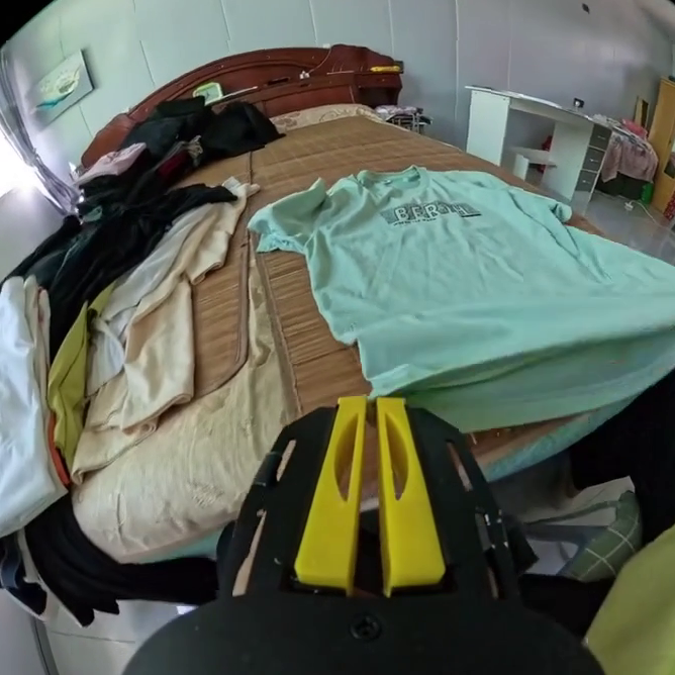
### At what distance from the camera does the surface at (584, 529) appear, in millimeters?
approximately 244 mm

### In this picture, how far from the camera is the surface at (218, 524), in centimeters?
approximately 21.2 cm

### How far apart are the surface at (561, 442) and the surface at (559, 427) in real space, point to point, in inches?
approximately 1.9 in

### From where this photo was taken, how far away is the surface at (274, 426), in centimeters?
approximately 23.7 cm

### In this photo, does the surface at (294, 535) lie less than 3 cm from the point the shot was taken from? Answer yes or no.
no

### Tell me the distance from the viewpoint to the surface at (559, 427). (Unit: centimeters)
approximately 20.9 cm

